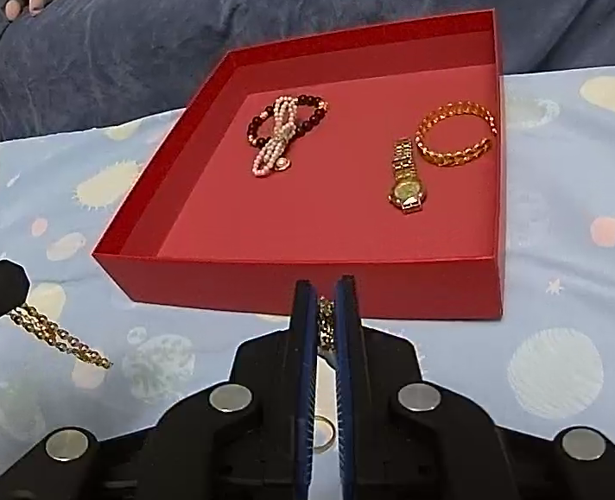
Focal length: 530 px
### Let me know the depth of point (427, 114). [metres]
0.377 metres.

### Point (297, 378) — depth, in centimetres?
9.0 centimetres.

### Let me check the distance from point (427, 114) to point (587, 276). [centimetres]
18.1 centimetres.

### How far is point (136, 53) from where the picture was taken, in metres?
0.939 metres.

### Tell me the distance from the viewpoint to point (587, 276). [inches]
9.9 inches.

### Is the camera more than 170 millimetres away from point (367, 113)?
Yes.

